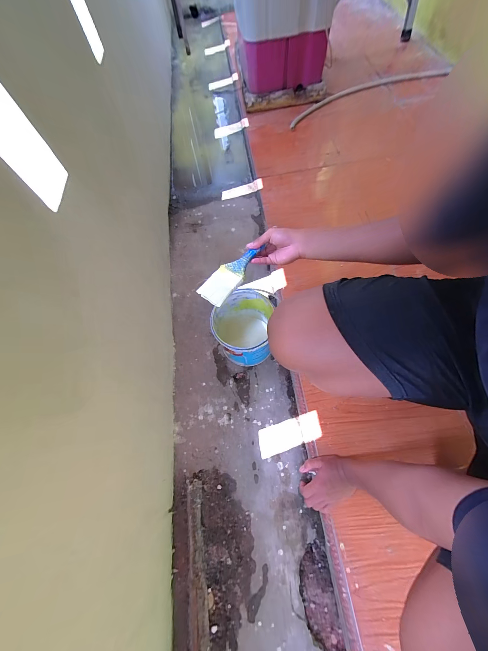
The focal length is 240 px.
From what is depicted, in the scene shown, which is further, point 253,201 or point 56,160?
point 253,201

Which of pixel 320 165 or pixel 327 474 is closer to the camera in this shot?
pixel 327 474

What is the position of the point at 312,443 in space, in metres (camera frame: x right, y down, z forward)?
(0.186, 0.321, 0.648)

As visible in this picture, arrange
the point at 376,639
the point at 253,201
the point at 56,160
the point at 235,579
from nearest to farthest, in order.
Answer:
1. the point at 56,160
2. the point at 376,639
3. the point at 235,579
4. the point at 253,201

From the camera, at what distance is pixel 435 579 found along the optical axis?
0.30 m

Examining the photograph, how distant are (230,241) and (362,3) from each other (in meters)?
2.21

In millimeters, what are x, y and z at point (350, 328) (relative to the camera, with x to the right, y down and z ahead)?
(138, 4, 309)

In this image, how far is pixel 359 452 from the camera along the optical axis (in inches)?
24.63

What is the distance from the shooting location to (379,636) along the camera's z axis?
1.601 ft

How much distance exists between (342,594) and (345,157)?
1497 mm

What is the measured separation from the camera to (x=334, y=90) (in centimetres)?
128.1

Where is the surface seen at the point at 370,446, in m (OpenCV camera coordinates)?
(0.333, 0.320, 0.629)

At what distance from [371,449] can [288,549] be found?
0.32m

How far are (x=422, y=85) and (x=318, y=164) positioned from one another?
0.83 metres

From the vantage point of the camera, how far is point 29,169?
39.0 cm

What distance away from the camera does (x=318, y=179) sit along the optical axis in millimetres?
1075

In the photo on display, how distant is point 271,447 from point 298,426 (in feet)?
0.32

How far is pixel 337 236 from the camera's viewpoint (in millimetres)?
494

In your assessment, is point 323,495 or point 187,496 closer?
point 323,495

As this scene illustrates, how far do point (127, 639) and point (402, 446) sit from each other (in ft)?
2.27

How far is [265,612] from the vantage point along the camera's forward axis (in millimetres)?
554

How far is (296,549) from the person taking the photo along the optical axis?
0.59 metres

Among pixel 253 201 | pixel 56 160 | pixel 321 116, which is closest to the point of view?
pixel 56 160
